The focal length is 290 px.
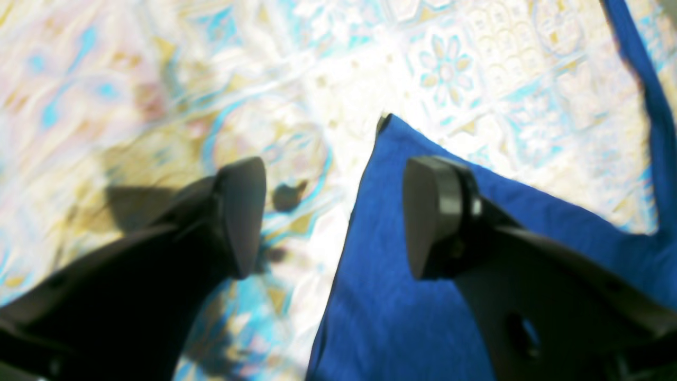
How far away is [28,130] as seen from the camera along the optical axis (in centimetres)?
15.9

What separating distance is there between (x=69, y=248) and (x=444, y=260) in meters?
0.204

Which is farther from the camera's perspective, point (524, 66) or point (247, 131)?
point (524, 66)

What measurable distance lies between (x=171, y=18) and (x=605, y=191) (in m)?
0.464

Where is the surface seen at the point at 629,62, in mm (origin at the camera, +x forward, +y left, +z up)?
(360, -365, 167)

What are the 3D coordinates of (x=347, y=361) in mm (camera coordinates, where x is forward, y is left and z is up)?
(217, -3, -127)

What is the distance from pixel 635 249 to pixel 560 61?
24.7cm

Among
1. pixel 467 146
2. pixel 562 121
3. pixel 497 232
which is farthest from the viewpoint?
pixel 562 121

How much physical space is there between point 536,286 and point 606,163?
1.286 feet

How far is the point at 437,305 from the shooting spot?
0.805 ft

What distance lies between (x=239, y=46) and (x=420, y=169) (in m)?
0.176

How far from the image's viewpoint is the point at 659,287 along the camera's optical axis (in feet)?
1.152

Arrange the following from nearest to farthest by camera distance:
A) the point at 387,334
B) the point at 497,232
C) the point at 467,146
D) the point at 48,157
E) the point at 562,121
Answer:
1. the point at 497,232
2. the point at 48,157
3. the point at 387,334
4. the point at 467,146
5. the point at 562,121

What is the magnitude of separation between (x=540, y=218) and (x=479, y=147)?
10.6 centimetres

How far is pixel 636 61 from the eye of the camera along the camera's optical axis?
36.5 cm

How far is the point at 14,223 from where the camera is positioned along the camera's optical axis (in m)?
0.155

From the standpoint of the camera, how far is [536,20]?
30.6 centimetres

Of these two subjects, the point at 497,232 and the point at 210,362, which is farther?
the point at 210,362

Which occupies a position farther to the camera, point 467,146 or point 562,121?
point 562,121

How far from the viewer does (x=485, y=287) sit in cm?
7.7

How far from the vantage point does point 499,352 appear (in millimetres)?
73

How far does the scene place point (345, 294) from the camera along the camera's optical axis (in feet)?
0.718

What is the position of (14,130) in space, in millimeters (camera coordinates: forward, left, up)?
(156, 184, 35)
